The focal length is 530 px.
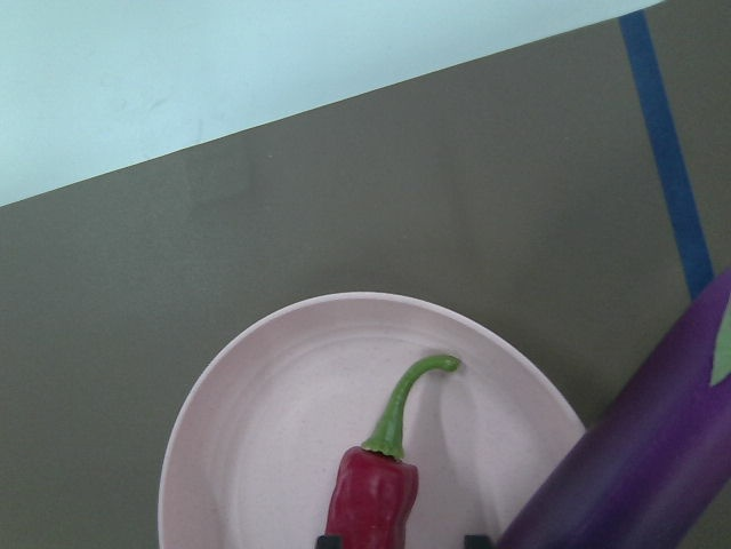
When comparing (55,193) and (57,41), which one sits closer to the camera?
(55,193)

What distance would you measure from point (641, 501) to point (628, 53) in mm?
176

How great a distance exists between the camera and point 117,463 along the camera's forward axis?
11.40 inches

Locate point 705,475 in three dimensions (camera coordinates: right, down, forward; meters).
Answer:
(0.111, 0.065, 0.173)

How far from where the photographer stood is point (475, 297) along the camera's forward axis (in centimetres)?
23.5

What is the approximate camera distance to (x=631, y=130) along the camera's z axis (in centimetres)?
22.2

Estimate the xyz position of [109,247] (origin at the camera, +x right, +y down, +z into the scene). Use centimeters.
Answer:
(-14.7, -1.7, 30.4)

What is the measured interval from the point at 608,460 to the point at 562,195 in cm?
10.9

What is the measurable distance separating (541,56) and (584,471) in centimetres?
17.3

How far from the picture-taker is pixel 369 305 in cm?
22.9

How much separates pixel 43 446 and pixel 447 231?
0.859ft

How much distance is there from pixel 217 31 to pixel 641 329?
0.312 metres

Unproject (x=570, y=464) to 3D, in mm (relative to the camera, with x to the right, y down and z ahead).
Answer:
(73, 67, 189)

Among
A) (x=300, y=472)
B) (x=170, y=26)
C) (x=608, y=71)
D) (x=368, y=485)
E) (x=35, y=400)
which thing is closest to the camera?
(x=368, y=485)

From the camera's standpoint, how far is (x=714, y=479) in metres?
0.174

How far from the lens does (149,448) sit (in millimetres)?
284

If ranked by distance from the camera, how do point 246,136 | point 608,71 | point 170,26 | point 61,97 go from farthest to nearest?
point 61,97 → point 170,26 → point 246,136 → point 608,71

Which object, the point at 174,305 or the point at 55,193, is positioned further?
the point at 55,193

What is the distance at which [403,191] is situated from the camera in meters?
0.250

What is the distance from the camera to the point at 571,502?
0.180 m

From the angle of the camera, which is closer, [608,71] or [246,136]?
[608,71]

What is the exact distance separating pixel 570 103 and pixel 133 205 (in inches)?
9.23

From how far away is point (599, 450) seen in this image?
18.4cm
